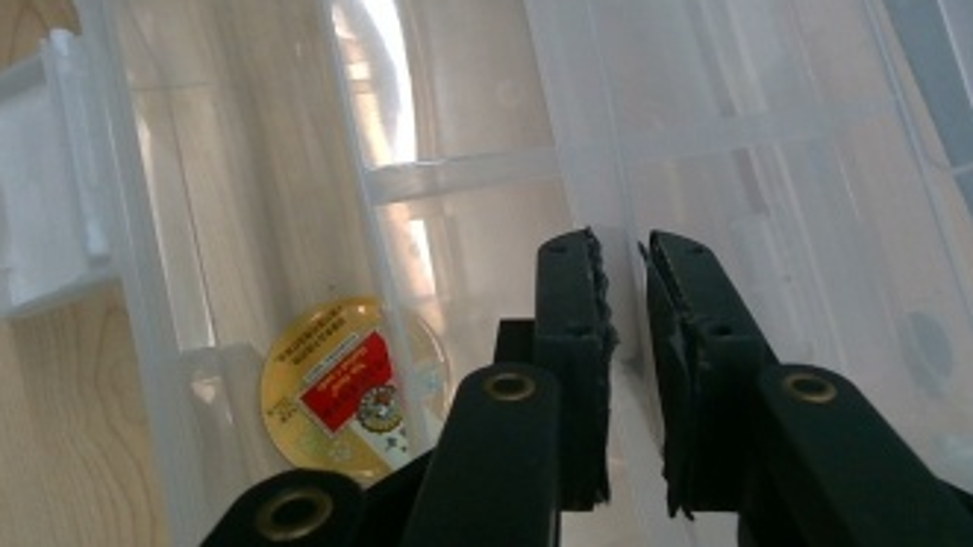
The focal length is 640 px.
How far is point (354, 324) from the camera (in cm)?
24.1
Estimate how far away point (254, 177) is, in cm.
26.6
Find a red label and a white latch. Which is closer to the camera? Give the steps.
Red label: at (360, 372), depth ≈ 23.8 cm
White latch: at (24, 116), depth ≈ 18.1 cm
Compare the depths: 18.1 < 23.8
Closer: white latch
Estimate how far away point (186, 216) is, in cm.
25.3
